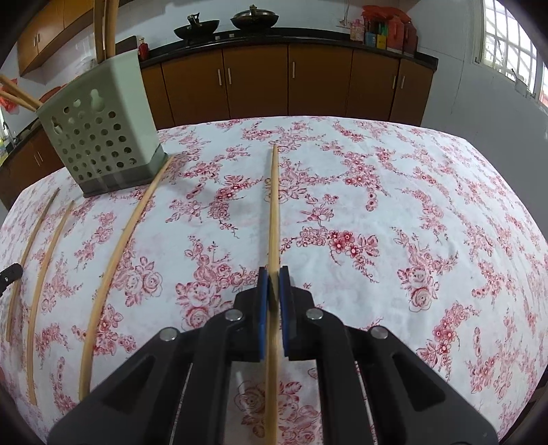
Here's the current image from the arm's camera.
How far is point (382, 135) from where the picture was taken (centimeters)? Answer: About 26.8 centimeters.
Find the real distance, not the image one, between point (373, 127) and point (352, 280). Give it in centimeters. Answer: About 27.0 centimeters.
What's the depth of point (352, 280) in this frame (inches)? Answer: About 5.0 inches.
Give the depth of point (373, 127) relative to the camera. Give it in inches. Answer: About 11.2 inches.
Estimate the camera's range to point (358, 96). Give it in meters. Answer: About 1.152 meters.
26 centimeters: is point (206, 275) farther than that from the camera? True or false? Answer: False.
